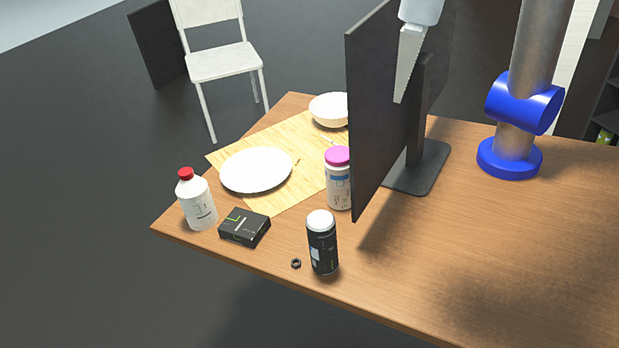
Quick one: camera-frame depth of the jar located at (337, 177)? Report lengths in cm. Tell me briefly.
83.5 cm or so.
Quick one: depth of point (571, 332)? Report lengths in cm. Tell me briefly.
64.7 cm or so.
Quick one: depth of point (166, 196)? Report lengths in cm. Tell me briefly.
227.9 cm or so.
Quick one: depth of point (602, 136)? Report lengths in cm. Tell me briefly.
185.1 cm or so.
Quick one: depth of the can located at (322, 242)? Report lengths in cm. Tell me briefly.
70.7 cm or so.
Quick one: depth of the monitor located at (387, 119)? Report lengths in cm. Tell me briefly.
77.4 cm or so.
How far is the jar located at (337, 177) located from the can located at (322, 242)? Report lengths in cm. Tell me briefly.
Just about 17.5 cm.
